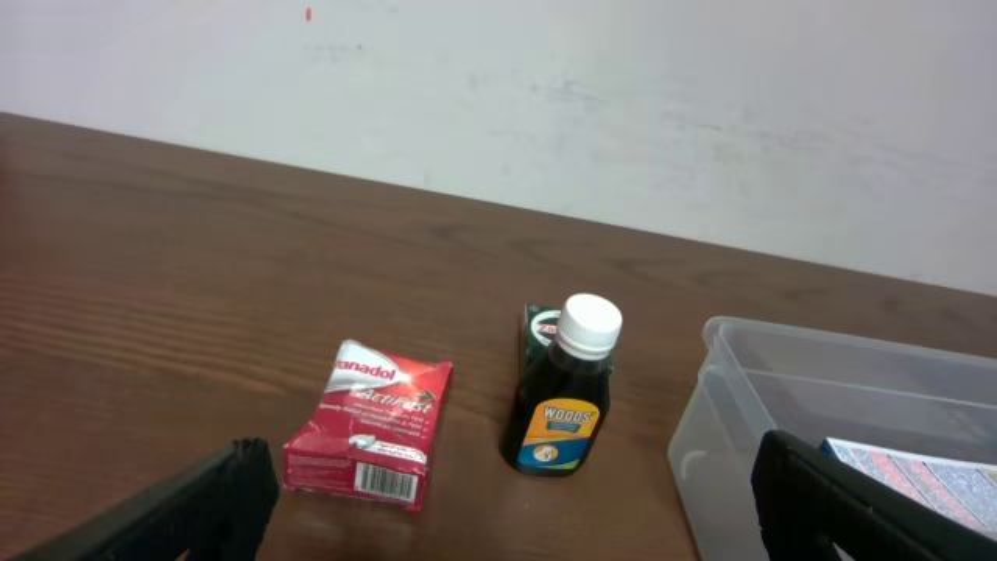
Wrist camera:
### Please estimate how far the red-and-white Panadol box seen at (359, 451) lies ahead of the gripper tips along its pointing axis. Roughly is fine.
0.11 metres

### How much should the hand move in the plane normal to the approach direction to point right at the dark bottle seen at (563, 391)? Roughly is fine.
0.03 metres right, then 0.09 metres down

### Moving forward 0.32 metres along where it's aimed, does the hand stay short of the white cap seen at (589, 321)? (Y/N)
N

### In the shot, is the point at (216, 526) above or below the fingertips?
below

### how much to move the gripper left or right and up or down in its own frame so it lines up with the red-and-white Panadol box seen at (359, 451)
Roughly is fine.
0.07 metres left, then 0.11 metres down

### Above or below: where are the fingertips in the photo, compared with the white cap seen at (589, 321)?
below

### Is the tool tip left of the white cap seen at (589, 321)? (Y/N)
Y

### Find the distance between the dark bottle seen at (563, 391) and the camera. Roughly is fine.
0.26 metres

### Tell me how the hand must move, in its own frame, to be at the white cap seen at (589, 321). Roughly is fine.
0.04 metres right, then 0.05 metres down, then 0.14 metres forward

